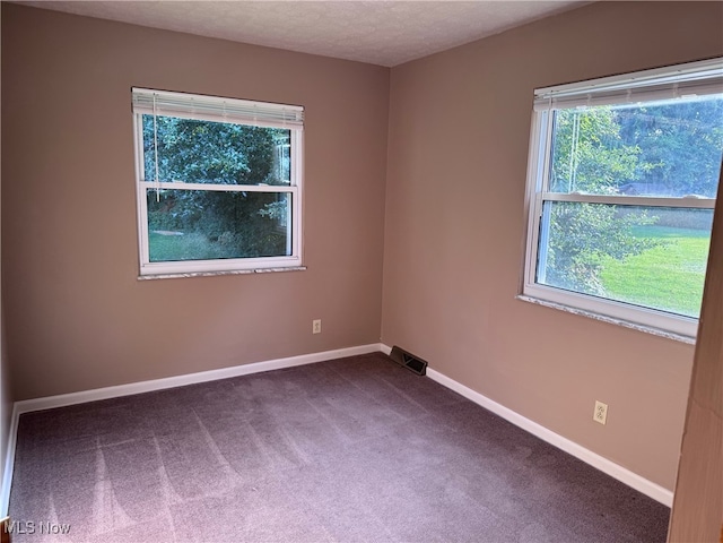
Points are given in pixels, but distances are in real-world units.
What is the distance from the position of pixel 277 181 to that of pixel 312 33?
1.04 metres

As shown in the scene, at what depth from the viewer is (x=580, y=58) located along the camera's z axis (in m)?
2.53

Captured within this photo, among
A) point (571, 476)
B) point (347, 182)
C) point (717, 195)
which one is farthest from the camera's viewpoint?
point (347, 182)

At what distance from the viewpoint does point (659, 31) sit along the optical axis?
2186mm

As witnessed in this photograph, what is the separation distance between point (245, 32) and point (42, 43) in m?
1.11

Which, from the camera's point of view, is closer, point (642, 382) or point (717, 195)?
point (717, 195)

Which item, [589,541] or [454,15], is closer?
[589,541]

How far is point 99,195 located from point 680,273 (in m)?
3.12

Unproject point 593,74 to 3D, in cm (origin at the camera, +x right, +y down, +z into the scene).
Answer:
(115, -97, 247)

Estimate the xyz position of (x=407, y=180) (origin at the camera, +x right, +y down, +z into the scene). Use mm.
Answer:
(347, -690, 3801)

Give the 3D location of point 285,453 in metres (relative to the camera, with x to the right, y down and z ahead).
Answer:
(-0.40, 0.95, 2.63)

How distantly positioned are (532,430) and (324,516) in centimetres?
139

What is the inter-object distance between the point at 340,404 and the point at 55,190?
2116mm

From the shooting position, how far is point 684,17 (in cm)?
209

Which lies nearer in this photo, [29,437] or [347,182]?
[29,437]

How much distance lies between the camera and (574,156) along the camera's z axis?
8.79 ft

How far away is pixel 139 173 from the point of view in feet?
10.2

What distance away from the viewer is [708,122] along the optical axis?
210 centimetres

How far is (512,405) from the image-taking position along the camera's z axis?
3.05 m

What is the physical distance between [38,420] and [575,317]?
3057 mm

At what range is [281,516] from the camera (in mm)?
2133

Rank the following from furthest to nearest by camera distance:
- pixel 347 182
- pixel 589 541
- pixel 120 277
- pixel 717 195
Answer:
pixel 347 182
pixel 120 277
pixel 589 541
pixel 717 195

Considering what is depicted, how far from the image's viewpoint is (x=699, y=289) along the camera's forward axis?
7.07 feet
